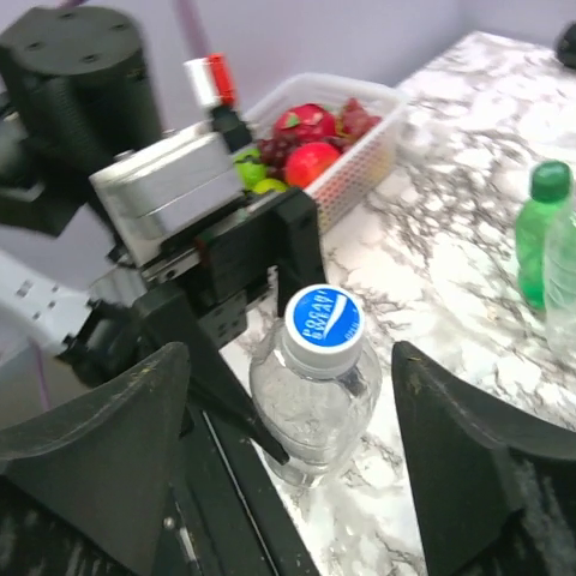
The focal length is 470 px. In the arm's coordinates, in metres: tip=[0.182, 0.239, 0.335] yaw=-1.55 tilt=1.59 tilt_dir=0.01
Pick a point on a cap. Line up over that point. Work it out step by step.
Cap: at (324, 323)
Going straight down, the gripper lands at: (446, 562)
Error right in the image: about 0.008 m, after correcting for the viewing angle (in raw pixels, the point is left of the landing spot)
Error up in the image: about 0.019 m
Image right, in the arm's axes = (cos(yaw), sin(yaw)) = (cos(-1.55), sin(-1.55)) = (0.021, -1.000)
Image up, in the arm's axes = (-sin(yaw), cos(yaw)) = (1.000, 0.021)
Move = error right * image right + error up * image up = 0.008 * (0.021, -1.000) + 0.019 * (1.000, 0.021) = (0.019, -0.008) m
New position = tip + move = (0.182, 0.239) + (0.019, -0.008) = (0.201, 0.231) m
Distance to move = sqrt(0.019^2 + (-0.008)^2) = 0.021 m
Lined up already (within 0.02 m)? 0.021 >= 0.02, so no
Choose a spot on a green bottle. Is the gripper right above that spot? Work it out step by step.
Green bottle: at (551, 177)
Going straight down, the gripper lands at: (446, 562)
Error right in the image: about 0.154 m
Error up in the image: about 0.225 m
Image right, in the arm's axes = (cos(yaw), sin(yaw)) = (cos(-1.55), sin(-1.55)) = (0.021, -1.000)
Image up, in the arm's axes = (-sin(yaw), cos(yaw)) = (1.000, 0.021)
Move = error right * image right + error up * image up = 0.154 * (0.021, -1.000) + 0.225 * (1.000, 0.021) = (0.228, -0.149) m
New position = tip + move = (0.182, 0.239) + (0.228, -0.149) = (0.410, 0.090) m
Distance to move = sqrt(0.228^2 + (-0.149)^2) = 0.272 m
Lined up (within 0.02 m)? 0.272 >= 0.02, so no
